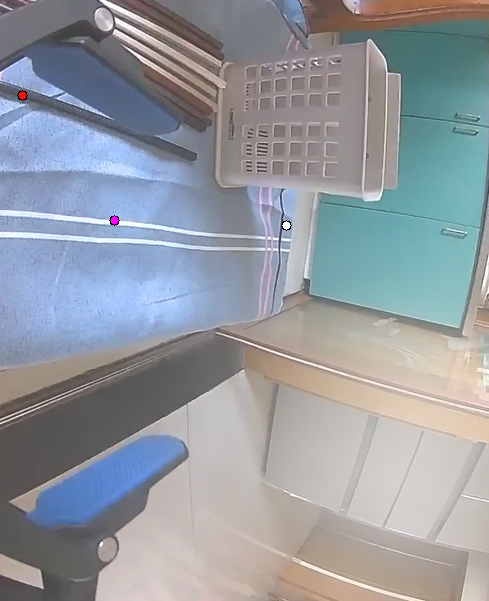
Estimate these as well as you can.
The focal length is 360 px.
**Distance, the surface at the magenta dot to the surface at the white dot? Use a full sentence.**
Going straight from the surface at the magenta dot to the surface at the white dot covers 0.256 metres.

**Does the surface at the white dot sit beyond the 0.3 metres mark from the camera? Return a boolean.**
true

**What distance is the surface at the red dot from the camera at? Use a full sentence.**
The distance from the camera to the surface at the red dot is 0.169 metres.

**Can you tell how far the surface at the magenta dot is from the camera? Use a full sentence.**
The surface at the magenta dot lies at roughly 0.262 metres from the camera.

